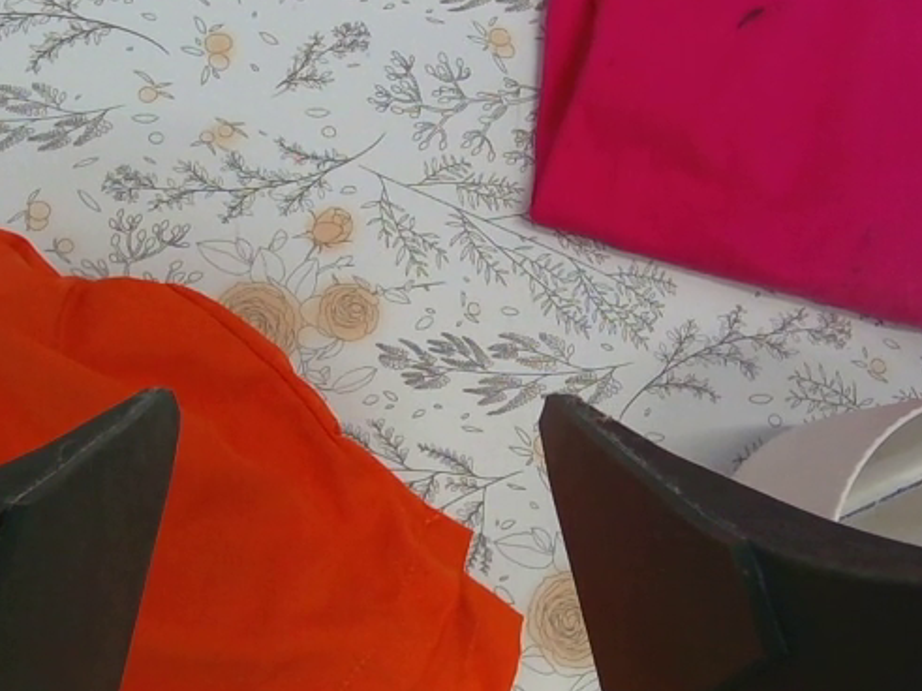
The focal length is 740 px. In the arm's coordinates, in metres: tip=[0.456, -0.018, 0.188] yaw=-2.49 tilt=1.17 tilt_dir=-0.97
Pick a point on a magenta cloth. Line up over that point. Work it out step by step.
Magenta cloth: pixel (761, 111)
Spot straight below the gripper: (318, 470)
Error right in the picture ≈ 0.205 m
Error up in the picture ≈ 0.172 m
Picture right, in the arm's axes = (cos(yaw), sin(yaw)) = (cos(-2.49), sin(-2.49)) = (-0.795, -0.606)
Picture up, in the arm's axes = (-sin(yaw), cos(yaw)) = (0.606, -0.795)
Move = error right × picture right + error up × picture up = 0.205 × (-0.795, -0.606) + 0.172 × (0.606, -0.795) = (-0.059, -0.261) m
Target = tip + move = (0.456, -0.018) + (-0.059, -0.261) = (0.397, -0.279) m
Distance to move = √((-0.059)² + (-0.261)²) = 0.268 m
Lined up before the move (within 0.02 m)? 0.268 ≥ 0.02, so no
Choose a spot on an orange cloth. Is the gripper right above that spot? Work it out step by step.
Orange cloth: pixel (314, 628)
Spot straight below the gripper: (318, 470)
Error right in the picture ≈ -0.001 m
Error up in the picture ≈ -0.054 m
Picture right, in the arm's axes = (cos(yaw), sin(yaw)) = (cos(-2.49), sin(-2.49)) = (-0.795, -0.606)
Picture up, in the arm's axes = (-sin(yaw), cos(yaw)) = (0.606, -0.795)
Move = error right × picture right + error up × picture up = -0.001 × (-0.795, -0.606) + (-0.054) × (0.606, -0.795) = (-0.032, 0.044) m
Target = tip + move = (0.456, -0.018) + (-0.032, 0.044) = (0.424, 0.026) m
Distance to move = √((-0.032)² + 0.044²) = 0.054 m
Lined up (within 0.02 m)? 0.054 ≥ 0.02, so no
